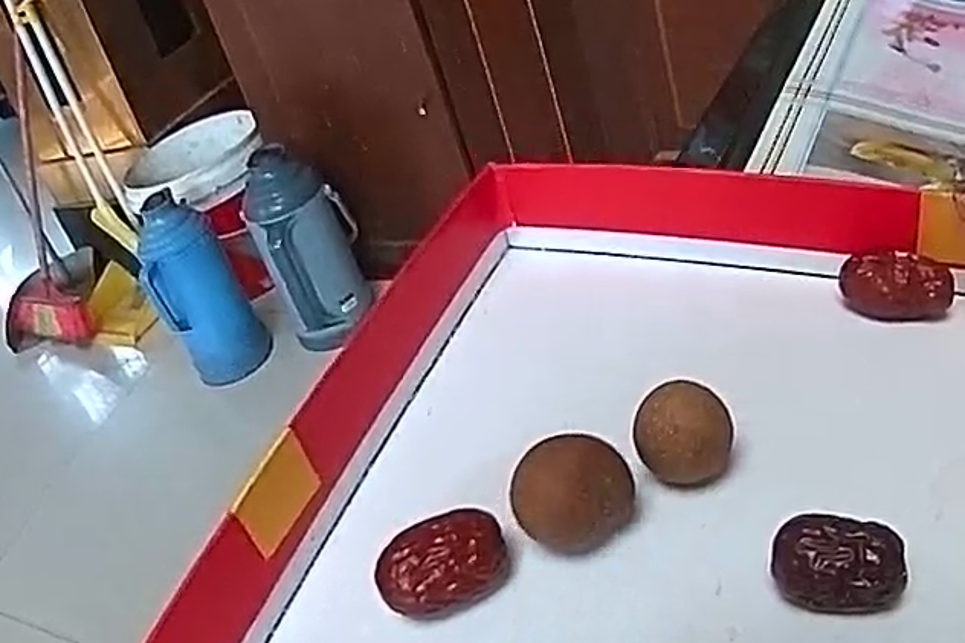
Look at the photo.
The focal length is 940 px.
Question: Ignore everything else; how wide is the date @ (451, 559)?
Answer: 0.7 in.

Question: How far should the jaws open to grab the brown fruit @ (570, 491)?
Answer: 1.0 in.

Question: What distance is the brown fruit @ (570, 491) from the camera at?
Answer: 7.3 in.

